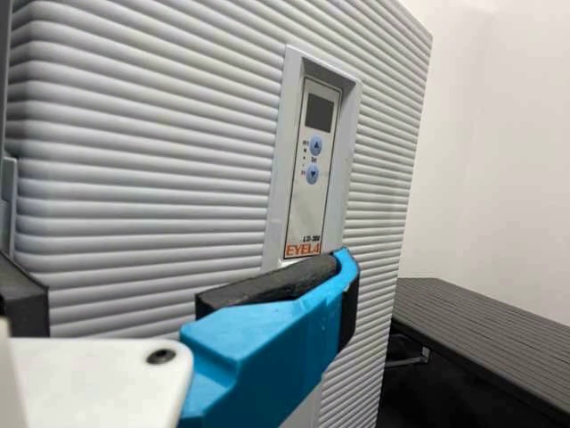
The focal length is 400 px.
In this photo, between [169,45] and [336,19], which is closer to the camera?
[169,45]

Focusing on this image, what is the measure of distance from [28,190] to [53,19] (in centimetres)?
6.5

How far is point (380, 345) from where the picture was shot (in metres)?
0.39

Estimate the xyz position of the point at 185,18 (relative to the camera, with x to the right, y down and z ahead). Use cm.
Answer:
(-4.4, -8.8, 18.5)

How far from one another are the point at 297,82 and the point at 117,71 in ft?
0.36

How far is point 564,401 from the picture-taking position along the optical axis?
0.32 m

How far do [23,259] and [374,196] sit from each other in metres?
0.26

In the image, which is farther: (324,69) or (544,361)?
(544,361)

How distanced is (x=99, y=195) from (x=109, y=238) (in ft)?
0.06

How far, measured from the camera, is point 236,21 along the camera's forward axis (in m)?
0.20

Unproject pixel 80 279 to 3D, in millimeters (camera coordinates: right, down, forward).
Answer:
(-84, 29, 168)

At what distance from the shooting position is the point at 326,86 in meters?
0.27

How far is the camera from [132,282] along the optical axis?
18.4cm

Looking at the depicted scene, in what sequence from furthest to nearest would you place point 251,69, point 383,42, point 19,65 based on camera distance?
point 383,42 → point 251,69 → point 19,65

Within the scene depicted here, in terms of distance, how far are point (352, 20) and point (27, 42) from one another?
0.657 ft

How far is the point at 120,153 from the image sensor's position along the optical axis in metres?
0.17

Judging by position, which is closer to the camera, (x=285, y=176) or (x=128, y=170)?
(x=128, y=170)

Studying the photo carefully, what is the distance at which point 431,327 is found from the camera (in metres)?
0.45

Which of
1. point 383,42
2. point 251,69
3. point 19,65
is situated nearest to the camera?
point 19,65

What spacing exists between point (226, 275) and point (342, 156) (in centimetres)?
12.6

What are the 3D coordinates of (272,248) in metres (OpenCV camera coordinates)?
(-0.006, 0.023, 0.248)

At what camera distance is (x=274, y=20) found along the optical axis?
0.22 m

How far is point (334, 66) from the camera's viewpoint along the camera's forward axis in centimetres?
26.6
